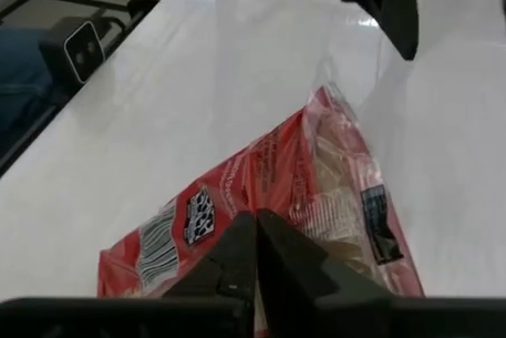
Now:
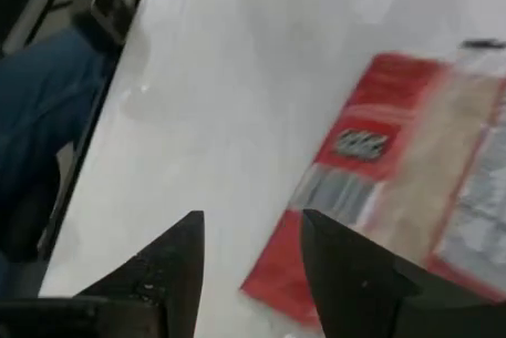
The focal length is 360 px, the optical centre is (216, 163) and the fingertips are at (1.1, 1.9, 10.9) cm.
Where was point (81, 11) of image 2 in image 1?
[52, 42]
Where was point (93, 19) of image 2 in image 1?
[62, 53]
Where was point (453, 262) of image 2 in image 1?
out of view
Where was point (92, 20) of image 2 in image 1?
[60, 54]
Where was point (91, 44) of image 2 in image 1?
[50, 72]
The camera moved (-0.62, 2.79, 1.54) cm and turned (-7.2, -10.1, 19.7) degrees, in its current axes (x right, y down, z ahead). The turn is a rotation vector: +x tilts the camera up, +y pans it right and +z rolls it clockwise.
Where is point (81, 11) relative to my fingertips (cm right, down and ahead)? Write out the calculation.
In image 1: (52, 42)
Lens distortion: small
With the camera's turn undone = (52, 42) rotated by (7.2, 10.1, -19.7) degrees = (81, 52)
Disparity in y = 52 - 11 = 41 px
Pixels from centre = 52 - 163 = -111 px
Depth = (focal length * move down - pixels from centre * move ahead) / disparity = (360 * 2.79 - (-111) * 1.54) / 41 = (1004.4 - (-170.94)) / 41 = 1175.34 / 41 = 28.7 cm
Right of the camera = (x - centre x) * depth / focal length = (81 - 216) * 28.7 / 360 = -10.8 cm
Down from the camera = (y - centre y) * depth / focal length = (11 - 163) * 28.7 / 360 = -12.1 cm
From the fingertips = (right, down, depth) - fingertips = (-10.8, -12.1, 28.7) - (1.1, 1.9, 10.9) = (-11.9, -14.0, 17.8) cm
Between the fingers? no
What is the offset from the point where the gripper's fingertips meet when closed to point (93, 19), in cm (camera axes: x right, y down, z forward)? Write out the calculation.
In image 1: (62, 53)
Lens distortion: small
With the camera's turn undone = (62, 53) rotated by (7.2, 10.1, -19.7) degrees = (93, 59)
Disparity in y = 59 - 19 = 40 px
Pixels from centre = 59 - 163 = -104 px
Depth = (focal length * move down - pixels from centre * move ahead) / disparity = (360 * 2.79 - (-104) * 1.54) / 40 = (1004.4 - (-160.16)) / 40 = 1164.56 / 40 = 29.1 cm
Right of the camera = (x - centre x) * depth / focal length = (93 - 216) * 29.1 / 360 = -9.9 cm
Down from the camera = (y - centre y) * depth / focal length = (19 - 163) * 29.1 / 360 = -11.6 cm
From the fingertips = (right, down, depth) - fingertips = (-9.9, -11.6, 29.1) - (1.1, 1.9, 10.9) = (-11.0, -13.5, 18.2) cm
Between the fingers? no
